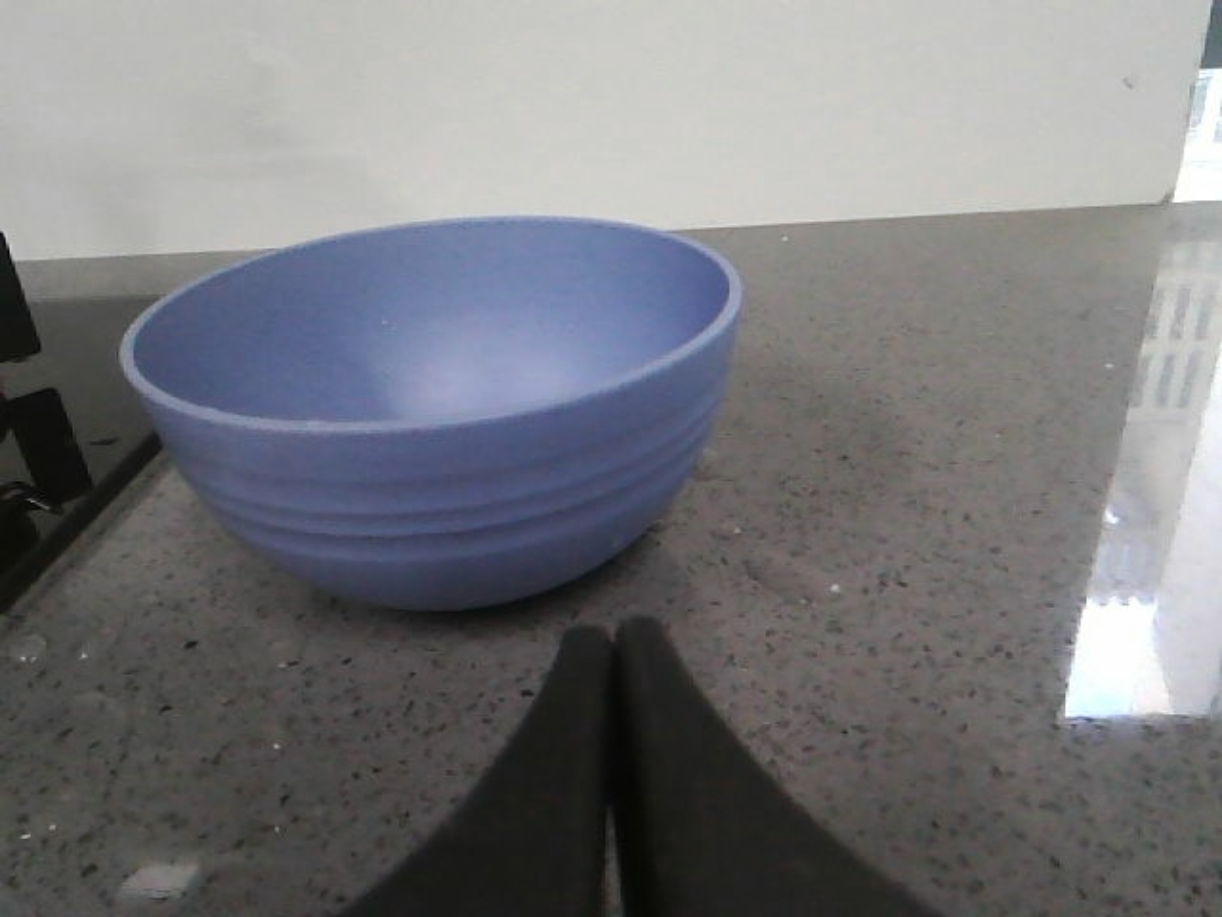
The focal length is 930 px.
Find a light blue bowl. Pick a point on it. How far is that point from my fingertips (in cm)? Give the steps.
Where the fingertips would meet: at (623, 692), depth ~ 11.7 cm
Light blue bowl: at (346, 362), depth ~ 28.7 cm
Ahead = object depth - fingertip depth = 28.7 - 11.7 = 17.0 cm
Right of the fingertips ~ -8.4 cm
Down from the fingertips ~ -5.5 cm
Straight-line distance = sqrt(ahead**2 + right**2 + down**2) = sqrt(17.0**2 + (-8.4)**2 + (-5.5)**2) = 19.7 cm
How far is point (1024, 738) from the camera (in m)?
0.195
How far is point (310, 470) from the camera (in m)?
0.175
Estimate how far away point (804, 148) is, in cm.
54.3
